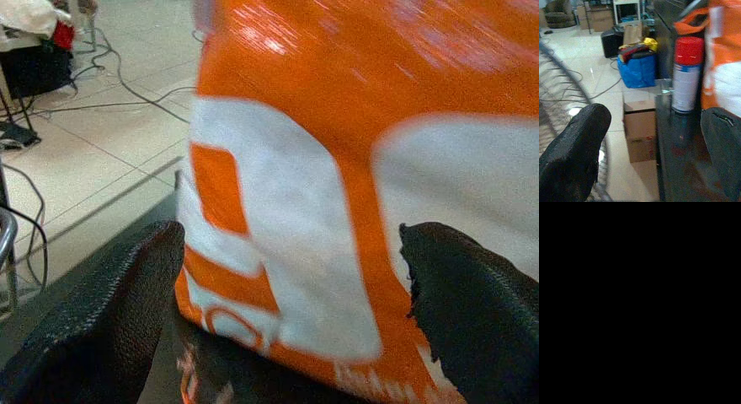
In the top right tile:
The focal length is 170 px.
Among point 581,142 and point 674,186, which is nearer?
point 581,142

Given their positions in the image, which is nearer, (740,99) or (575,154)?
(575,154)

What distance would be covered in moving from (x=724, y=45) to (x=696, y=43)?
6.7cm

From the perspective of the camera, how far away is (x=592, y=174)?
74 millimetres

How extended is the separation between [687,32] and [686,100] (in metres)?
0.169

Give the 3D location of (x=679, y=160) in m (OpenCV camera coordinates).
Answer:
(0.093, 0.139, 0.396)

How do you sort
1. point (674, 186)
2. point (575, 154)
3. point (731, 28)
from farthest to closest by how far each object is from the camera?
point (674, 186)
point (731, 28)
point (575, 154)

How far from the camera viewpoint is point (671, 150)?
423mm

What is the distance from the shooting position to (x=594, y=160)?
0.247ft

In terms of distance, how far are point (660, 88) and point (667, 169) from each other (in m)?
0.307

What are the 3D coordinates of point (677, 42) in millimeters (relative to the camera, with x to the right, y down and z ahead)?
(83, -131, 380)

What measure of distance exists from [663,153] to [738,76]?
24.4cm

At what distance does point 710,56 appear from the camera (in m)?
0.330

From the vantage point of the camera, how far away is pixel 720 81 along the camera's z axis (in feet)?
1.041

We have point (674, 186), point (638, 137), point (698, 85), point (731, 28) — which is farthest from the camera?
point (638, 137)

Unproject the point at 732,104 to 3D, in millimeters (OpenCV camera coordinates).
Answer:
(170, 6, 313)

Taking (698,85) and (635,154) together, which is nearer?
(698,85)

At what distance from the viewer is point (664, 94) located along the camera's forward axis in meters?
0.589

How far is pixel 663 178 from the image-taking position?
1.208 ft

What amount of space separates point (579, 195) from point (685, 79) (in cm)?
38.2

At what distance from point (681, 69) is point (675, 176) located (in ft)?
0.791

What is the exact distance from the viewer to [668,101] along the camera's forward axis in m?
0.560

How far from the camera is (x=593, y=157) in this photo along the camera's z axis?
7.5 centimetres
